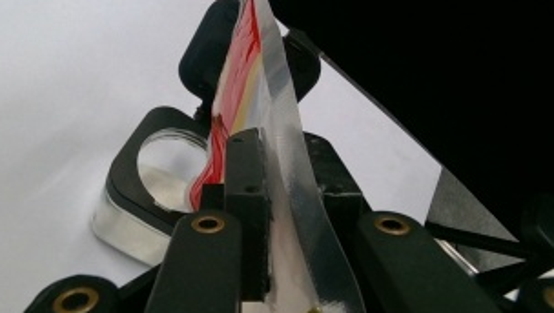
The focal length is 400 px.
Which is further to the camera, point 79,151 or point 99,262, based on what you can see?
point 79,151

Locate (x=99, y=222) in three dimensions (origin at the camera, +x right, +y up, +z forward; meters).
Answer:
(-0.126, -0.047, 0.268)

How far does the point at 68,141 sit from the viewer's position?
28.7cm

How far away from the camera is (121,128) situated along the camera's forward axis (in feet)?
1.034

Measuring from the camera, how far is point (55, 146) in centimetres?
28.0

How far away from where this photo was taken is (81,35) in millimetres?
336

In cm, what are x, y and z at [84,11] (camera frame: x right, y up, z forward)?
(-17.8, 13.4, 34.9)

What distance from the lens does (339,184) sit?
8.9 cm

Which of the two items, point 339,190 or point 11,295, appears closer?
point 339,190

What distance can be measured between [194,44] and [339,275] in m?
0.190

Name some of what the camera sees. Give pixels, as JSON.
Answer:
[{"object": "red-and-clear pouch", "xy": [263, 77]}]

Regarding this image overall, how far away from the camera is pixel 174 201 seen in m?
0.310

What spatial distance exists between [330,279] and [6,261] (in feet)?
0.802

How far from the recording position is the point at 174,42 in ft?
1.271

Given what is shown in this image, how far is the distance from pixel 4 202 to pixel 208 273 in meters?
0.249

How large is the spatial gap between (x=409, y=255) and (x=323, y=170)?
31 millimetres

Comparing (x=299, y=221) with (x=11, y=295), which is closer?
(x=299, y=221)

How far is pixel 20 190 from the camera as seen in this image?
0.832 feet
